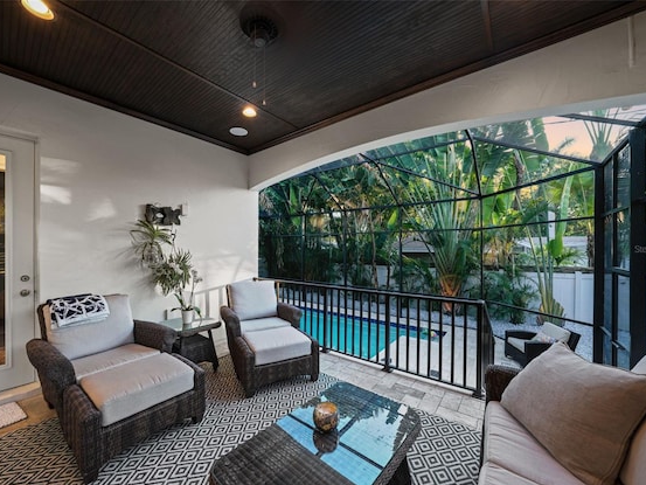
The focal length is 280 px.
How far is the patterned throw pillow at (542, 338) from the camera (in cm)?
351.8
